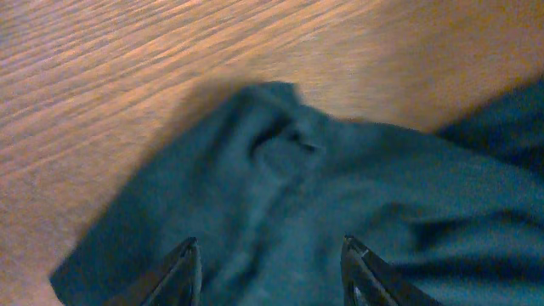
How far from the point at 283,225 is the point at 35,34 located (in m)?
0.154

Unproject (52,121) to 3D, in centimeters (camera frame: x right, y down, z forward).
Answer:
(-10.7, -1.6, 13.3)

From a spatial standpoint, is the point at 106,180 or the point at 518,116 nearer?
the point at 106,180

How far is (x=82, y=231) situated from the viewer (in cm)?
13.2

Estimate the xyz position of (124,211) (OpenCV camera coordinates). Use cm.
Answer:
(-7.3, 2.8, 13.4)

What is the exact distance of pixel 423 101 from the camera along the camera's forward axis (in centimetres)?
15.2

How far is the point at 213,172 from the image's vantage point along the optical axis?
0.447 feet

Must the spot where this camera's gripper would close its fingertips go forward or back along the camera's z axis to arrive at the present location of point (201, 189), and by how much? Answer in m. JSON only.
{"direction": "forward", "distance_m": 0.041}

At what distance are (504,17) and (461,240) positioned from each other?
0.131m

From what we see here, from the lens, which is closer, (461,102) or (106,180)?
(106,180)

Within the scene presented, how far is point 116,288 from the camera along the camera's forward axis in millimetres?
132

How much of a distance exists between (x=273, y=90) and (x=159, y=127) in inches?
2.38

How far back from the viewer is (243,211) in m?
0.138

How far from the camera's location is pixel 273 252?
14.0cm

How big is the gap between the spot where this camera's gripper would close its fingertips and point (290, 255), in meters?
0.051

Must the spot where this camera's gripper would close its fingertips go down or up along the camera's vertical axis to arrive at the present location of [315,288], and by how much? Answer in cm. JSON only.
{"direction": "down", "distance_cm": 3.7}

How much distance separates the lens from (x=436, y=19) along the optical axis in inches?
6.10

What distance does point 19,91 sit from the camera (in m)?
0.132

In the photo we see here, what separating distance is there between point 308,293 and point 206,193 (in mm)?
74

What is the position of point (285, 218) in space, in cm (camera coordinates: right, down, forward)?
(0.6, 3.3, 14.1)

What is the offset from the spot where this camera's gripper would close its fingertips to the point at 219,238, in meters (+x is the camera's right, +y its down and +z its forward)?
(-0.025, 0.008, 0.042)

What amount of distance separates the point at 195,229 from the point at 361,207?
0.282ft

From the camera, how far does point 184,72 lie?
0.459ft

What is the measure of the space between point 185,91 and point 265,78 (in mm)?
41

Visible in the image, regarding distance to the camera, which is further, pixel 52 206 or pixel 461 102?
pixel 461 102
